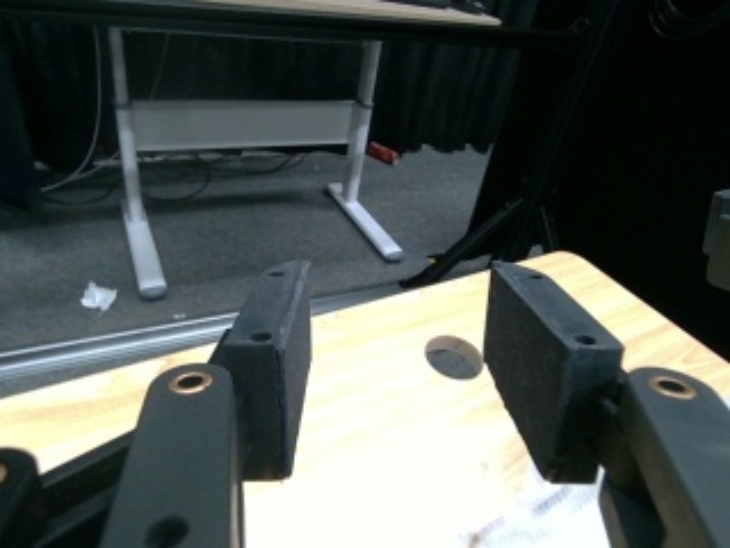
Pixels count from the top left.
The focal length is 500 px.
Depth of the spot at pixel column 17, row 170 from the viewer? Approx. 48.4 inches.
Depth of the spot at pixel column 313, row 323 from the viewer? Approx. 16.7 inches.
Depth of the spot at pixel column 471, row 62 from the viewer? Approx. 88.6 inches.
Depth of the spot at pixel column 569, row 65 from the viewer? Approx. 49.3 inches.
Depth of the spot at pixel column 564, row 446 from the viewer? Approx. 3.1 inches.
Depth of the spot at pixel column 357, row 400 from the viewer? Approx. 14.4 inches.
